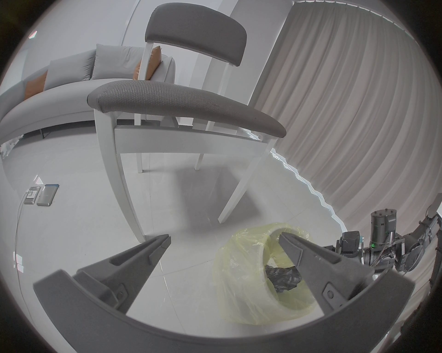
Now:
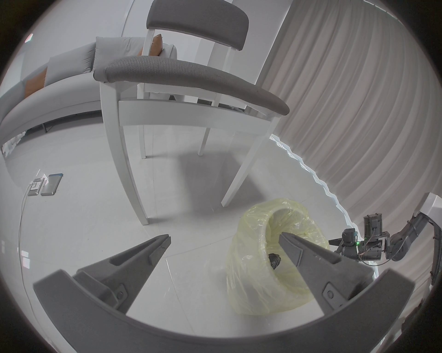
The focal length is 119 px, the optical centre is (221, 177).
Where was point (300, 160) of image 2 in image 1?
[296, 171]
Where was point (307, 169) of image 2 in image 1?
[303, 181]
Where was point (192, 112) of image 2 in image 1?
[188, 138]
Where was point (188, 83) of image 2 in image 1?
[185, 113]
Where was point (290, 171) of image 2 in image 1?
[286, 183]
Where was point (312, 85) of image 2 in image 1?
[307, 97]
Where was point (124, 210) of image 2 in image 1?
[120, 226]
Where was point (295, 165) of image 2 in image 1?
[290, 177]
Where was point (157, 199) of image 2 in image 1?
[154, 215]
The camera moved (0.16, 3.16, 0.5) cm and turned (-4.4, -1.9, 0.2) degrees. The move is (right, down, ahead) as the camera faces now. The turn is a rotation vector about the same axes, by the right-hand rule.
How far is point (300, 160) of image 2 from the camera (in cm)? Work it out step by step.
In image 1: (296, 171)
Lens distortion: too large to triangulate
Estimated depth ≈ 128.8 cm
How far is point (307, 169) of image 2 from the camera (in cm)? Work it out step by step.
In image 1: (303, 181)
Lens distortion: too large to triangulate
Estimated depth ≈ 120.6 cm
